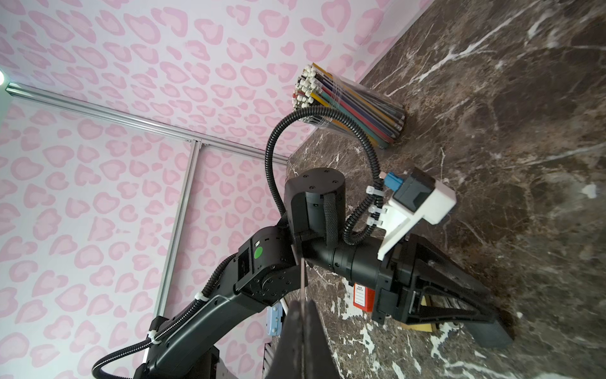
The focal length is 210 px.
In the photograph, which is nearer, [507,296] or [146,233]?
[507,296]

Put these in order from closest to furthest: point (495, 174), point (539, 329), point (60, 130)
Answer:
point (539, 329), point (495, 174), point (60, 130)

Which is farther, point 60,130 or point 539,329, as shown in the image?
point 60,130

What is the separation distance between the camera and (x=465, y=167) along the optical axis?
0.28 meters

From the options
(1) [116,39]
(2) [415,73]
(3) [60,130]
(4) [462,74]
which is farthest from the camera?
(3) [60,130]

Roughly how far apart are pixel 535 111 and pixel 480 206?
10.3 centimetres

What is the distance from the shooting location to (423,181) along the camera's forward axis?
0.19 m

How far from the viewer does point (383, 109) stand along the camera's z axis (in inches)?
14.41

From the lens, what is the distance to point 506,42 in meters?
0.26

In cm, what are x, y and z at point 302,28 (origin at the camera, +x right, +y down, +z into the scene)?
(-0.2, -33.0, 47.0)

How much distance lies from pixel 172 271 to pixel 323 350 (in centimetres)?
85.3

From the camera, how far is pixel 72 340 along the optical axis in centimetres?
63.2

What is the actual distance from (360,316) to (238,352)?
636 millimetres

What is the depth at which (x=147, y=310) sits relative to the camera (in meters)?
0.72

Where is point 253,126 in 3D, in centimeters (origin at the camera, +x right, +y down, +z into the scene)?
(-19.0, -22.6, 82.0)

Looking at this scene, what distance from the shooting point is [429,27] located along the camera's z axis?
36.6 centimetres

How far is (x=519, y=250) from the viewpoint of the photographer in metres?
0.21

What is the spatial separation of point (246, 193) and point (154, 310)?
1.636 feet

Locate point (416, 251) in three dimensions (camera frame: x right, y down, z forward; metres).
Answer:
(0.125, 0.064, 0.236)

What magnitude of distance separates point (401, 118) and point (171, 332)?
470mm

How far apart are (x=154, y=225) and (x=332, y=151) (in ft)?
2.27

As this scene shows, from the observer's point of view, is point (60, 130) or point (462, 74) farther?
point (60, 130)

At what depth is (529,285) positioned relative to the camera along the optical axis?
20.4cm
